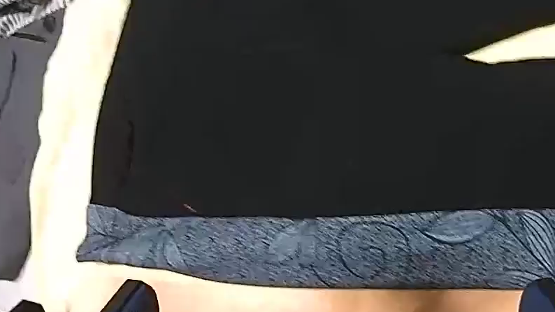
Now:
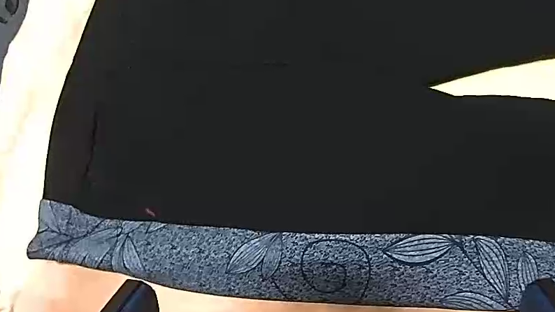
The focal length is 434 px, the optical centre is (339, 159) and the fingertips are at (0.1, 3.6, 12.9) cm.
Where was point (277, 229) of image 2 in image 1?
[311, 216]
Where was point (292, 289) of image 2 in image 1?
[331, 276]
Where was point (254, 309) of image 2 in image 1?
[295, 298]
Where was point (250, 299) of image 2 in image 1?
[290, 288]
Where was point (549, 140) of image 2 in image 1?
out of view
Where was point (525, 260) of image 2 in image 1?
out of view
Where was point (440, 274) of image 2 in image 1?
[483, 253]
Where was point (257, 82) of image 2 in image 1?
[285, 70]
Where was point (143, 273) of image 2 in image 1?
[185, 268]
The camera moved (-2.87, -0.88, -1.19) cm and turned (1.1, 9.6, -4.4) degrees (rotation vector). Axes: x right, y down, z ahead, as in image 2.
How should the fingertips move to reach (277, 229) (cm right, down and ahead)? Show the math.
In image 1: (311, 216)
Lens distortion: small
Corrected for the turn = (311, 216) rotated by (-1.1, -9.6, 4.4) degrees = (232, 221)
Shift in x = 232 - 277 = -45 px
Pixels from centre = 232 - 339 = -107 px
Depth = (focal length × move right - pixels from centre × move ahead) / shift = (434 × (-2.87) - (-107) × (-1.19)) / (-45) = (-1245.58 - 127.33) / (-45) = -1372.91 / (-45) = 30.5 cm
Right of the camera = (x - centre x) × depth / focal length = (277 - 339) × 30.5 / 434 = -4.4 cm
Down from the camera = (y - centre y) × depth / focal length = (229 - 159) × 30.5 / 434 = 4.9 cm
From the fingertips = (right, down, depth) - fingertips = (-4.4, 4.9, 30.5) - (0.1, 3.6, 12.9) = (-4.5, 1.3, 17.6) cm
Would the fingertips close on that exact spot? no
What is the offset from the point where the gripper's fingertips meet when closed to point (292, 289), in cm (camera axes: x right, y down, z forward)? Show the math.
In image 1: (331, 276)
Lens distortion: small
Corrected for the turn = (331, 276) rotated by (-1.1, -9.6, 4.4) degrees = (248, 284)
Shift in x = 248 - 292 = -44 px
Pixels from centre = 248 - 339 = -91 px
Depth = (focal length × move right - pixels from centre × move ahead) / shift = (434 × (-2.87) - (-91) × (-1.19)) / (-44) = (-1245.58 - 108.29) / (-44) = -1353.87 / (-44) = 30.8 cm
Right of the camera ≈ -3.4 cm
Down from the camera ≈ 9.6 cm
From the fingertips = (right, down, depth) - fingertips = (-3.4, 9.6, 30.8) - (0.1, 3.6, 12.9) = (-3.5, 6.0, 17.9) cm
Would the fingertips close on that exact spot? no
